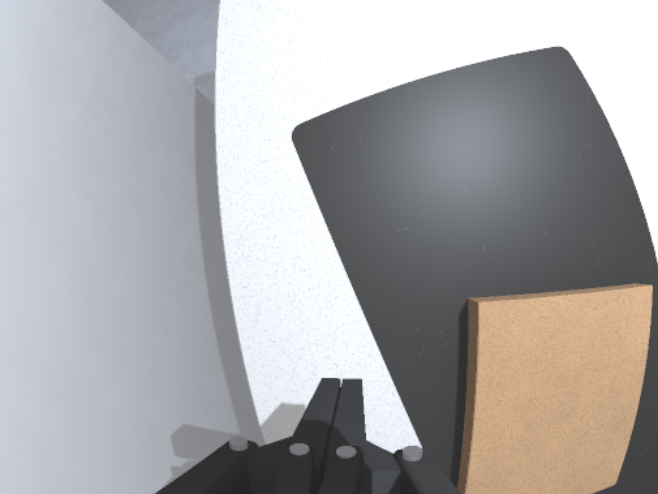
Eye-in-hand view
Q: Report the depth difference of the spot at pixel [155, 111] with respect to the spot at pixel [315, 210]. Use meters. Just the number.
A: 0.344
Q: Report the depth difference of the spot at pixel [201, 0] with respect to the spot at pixel [590, 348]. Use meters. Just the number.
A: 0.919
Q: Less than 0.4 m from the camera: is that where the box @ [550, 395] is?
A: yes
Q: Quick one: the spot at pixel [48, 170] or the spot at pixel [297, 220], which is farther out from the camera?
A: spot at pixel [48, 170]
Q: How far back from the lens is the spot at pixel [649, 164] (meters)? Just the number.
A: 0.183
Q: How distant is the spot at pixel [590, 348] from the box @ [550, 395] (meters)? Just the number.
A: 0.045
